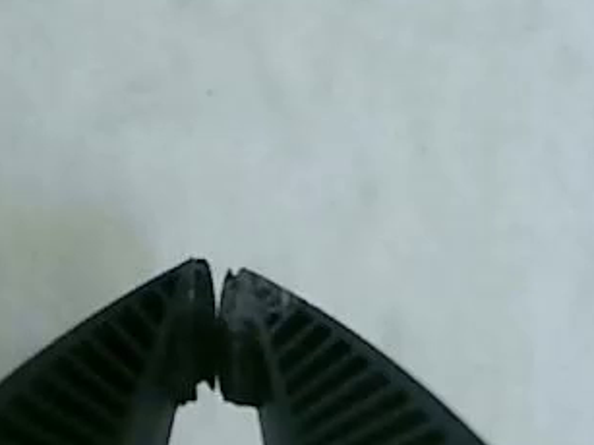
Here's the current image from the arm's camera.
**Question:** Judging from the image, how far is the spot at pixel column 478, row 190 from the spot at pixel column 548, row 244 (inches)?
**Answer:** About 0.8 inches.

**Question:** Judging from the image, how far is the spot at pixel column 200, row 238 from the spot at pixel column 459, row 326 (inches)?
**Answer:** About 2.3 inches.

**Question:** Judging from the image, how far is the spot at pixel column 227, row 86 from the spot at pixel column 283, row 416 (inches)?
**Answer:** About 3.6 inches.

